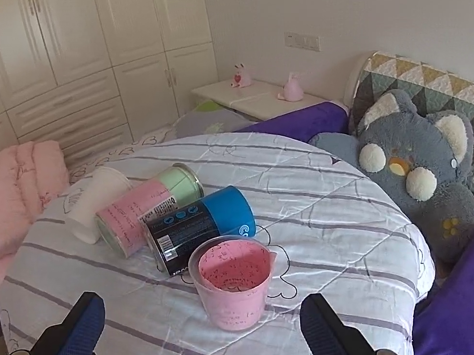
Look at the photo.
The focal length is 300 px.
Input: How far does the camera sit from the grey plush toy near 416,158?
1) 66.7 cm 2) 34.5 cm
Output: 1) 66.7 cm
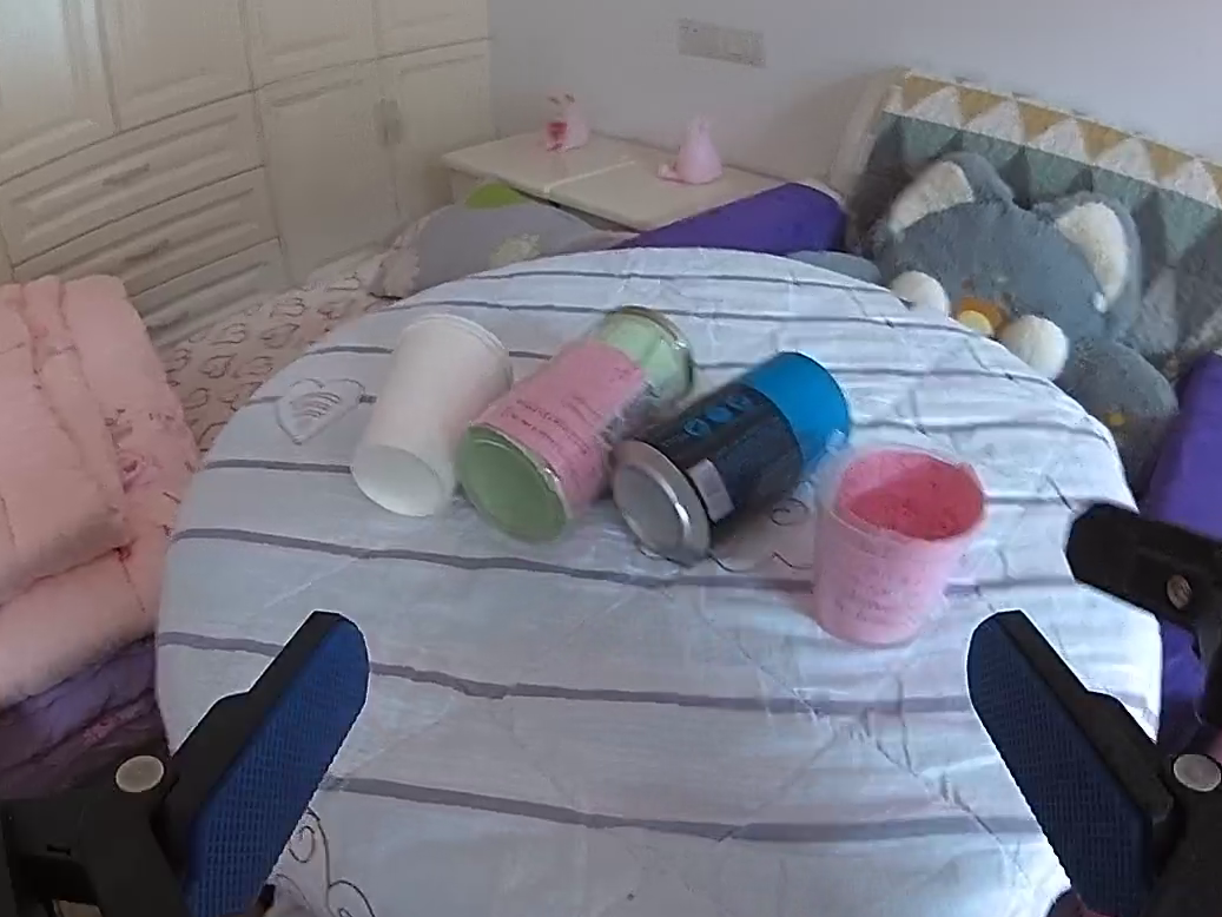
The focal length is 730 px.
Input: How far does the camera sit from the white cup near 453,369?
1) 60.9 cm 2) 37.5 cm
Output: 2) 37.5 cm
